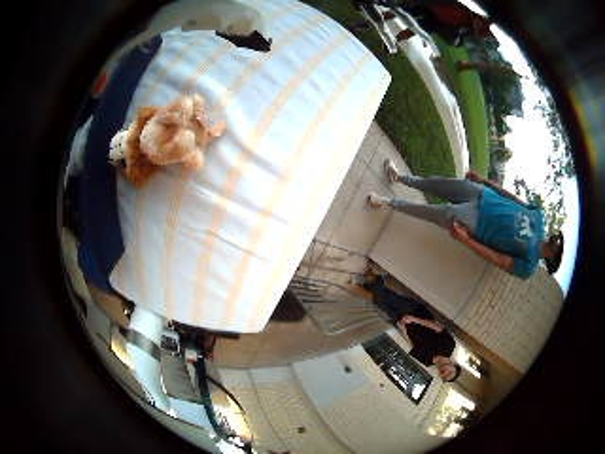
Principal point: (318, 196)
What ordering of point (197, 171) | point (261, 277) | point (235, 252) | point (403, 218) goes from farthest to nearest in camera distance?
point (403, 218), point (261, 277), point (235, 252), point (197, 171)

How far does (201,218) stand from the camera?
16.4 centimetres

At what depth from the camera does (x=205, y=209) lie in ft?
0.54

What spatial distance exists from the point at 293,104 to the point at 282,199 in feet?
0.47

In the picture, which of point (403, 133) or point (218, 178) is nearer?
point (218, 178)

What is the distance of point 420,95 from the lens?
3.880ft

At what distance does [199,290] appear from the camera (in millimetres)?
182

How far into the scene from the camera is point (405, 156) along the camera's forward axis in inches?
54.50

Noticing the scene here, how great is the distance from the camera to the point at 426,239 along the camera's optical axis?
1.15 meters

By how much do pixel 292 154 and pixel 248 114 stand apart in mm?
83

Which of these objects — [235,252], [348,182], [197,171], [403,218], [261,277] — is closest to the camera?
[197,171]

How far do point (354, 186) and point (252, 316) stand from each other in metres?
1.17

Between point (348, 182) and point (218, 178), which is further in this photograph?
point (348, 182)

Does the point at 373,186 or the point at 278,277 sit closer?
the point at 278,277

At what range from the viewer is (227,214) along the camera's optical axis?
0.18 metres

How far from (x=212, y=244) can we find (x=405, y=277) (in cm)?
156.5

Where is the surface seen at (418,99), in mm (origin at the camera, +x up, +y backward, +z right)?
(1341, -1210, 1279)

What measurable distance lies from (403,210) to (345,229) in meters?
0.56

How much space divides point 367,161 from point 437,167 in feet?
5.72

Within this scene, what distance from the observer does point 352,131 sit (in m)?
0.23

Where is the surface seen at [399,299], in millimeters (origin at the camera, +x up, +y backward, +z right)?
(-930, -1137, 854)

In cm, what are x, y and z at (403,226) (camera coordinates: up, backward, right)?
(-20.1, -139.5, 96.6)

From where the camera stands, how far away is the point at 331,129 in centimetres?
21.5
